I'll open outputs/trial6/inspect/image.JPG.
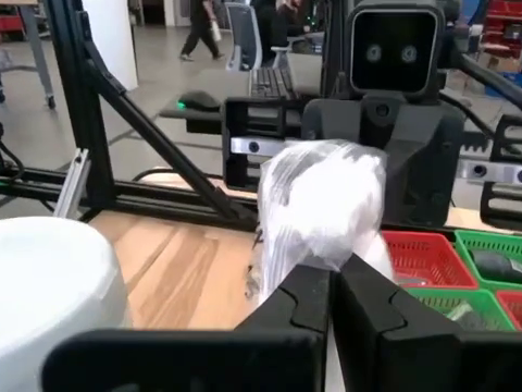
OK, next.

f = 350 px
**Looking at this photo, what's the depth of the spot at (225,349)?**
about 4 centimetres

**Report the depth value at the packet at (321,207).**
about 10 centimetres

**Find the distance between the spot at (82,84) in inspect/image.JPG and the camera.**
about 51 centimetres

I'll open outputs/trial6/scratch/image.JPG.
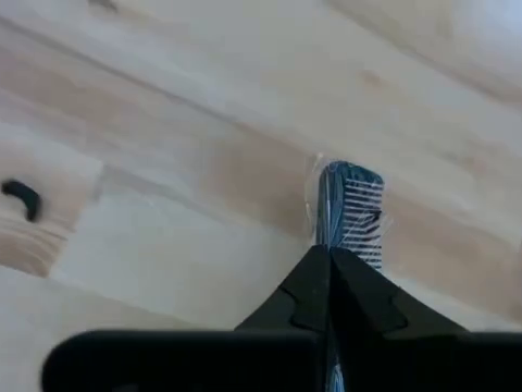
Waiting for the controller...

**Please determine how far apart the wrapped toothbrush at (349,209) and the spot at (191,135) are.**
about 7 centimetres

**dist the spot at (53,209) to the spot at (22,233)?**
about 1 centimetre

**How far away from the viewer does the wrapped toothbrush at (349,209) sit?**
about 13 centimetres

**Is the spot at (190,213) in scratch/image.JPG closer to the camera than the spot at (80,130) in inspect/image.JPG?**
yep

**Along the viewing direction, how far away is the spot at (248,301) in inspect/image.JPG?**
about 44 centimetres

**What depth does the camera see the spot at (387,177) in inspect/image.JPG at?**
about 14 centimetres

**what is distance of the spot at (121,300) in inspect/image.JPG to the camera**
about 19 centimetres

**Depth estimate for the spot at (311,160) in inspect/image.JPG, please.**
about 12 centimetres

